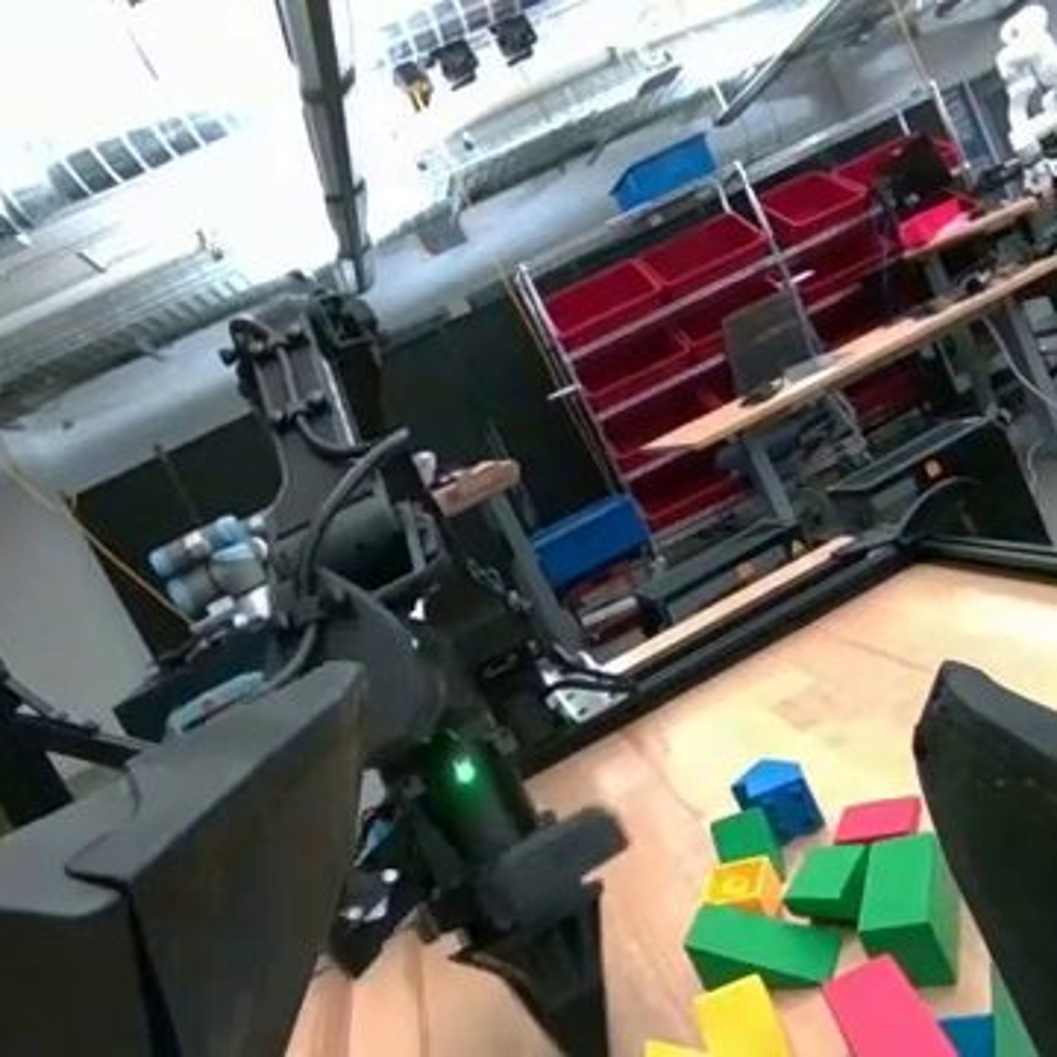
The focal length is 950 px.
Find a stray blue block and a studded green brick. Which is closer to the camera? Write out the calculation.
Stray blue block: at (770, 791), depth ≈ 50.7 cm
Studded green brick: at (829, 882), depth ≈ 42.9 cm
Depths: 42.9 < 50.7
Closer: studded green brick
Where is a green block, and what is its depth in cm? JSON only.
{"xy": [905, 920], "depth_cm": 37.0}
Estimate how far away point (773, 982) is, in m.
0.41
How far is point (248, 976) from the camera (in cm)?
7.5
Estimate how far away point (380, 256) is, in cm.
488.8
